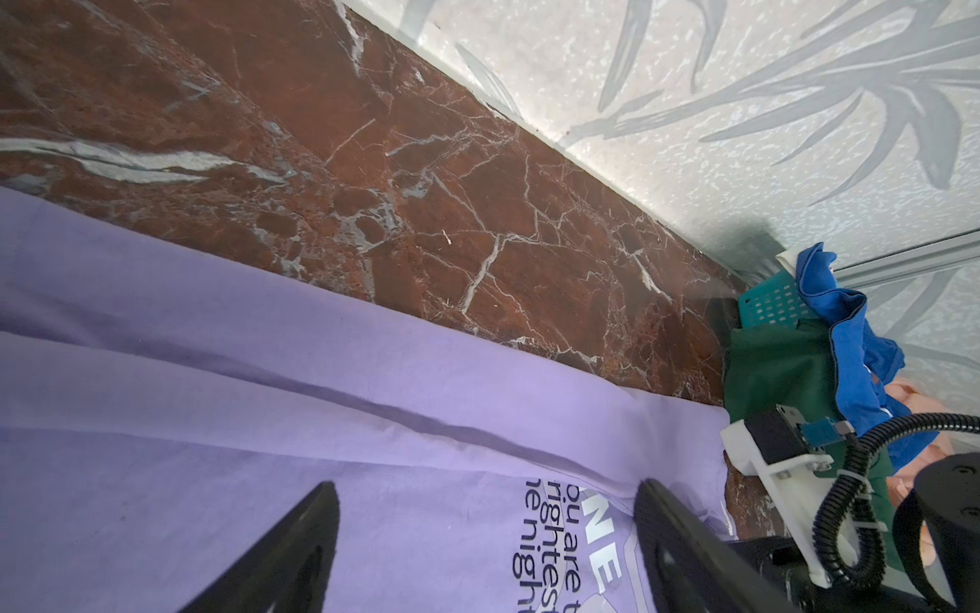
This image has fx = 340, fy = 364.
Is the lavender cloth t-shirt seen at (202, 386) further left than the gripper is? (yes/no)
yes
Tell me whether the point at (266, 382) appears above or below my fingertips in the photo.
above
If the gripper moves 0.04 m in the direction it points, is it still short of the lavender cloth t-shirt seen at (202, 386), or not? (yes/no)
yes
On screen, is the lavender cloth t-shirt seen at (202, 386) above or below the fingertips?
above
